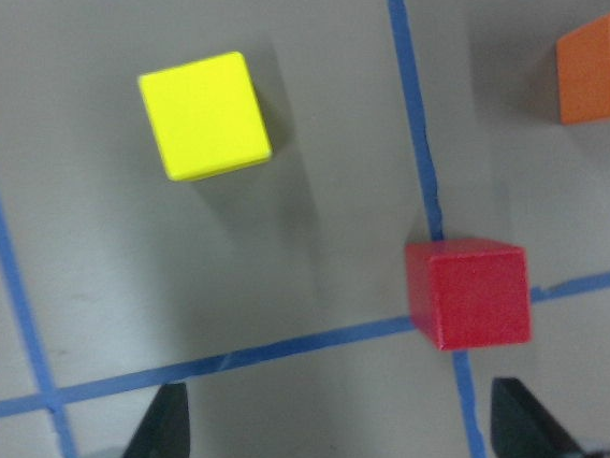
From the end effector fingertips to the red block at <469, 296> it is 5 inches.
